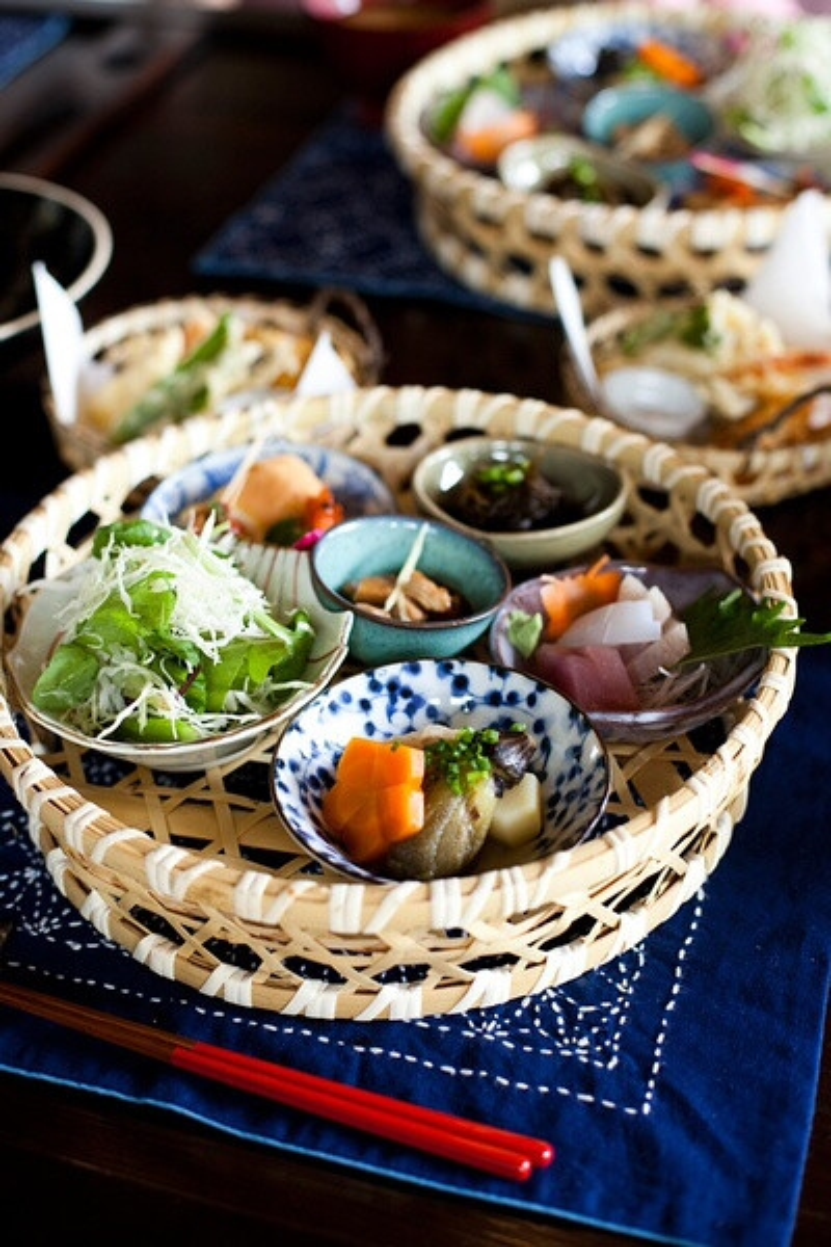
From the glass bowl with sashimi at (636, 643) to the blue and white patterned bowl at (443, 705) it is 8 centimetres.
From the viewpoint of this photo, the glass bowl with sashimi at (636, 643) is 81 centimetres away.
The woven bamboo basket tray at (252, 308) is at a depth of 108 centimetres.
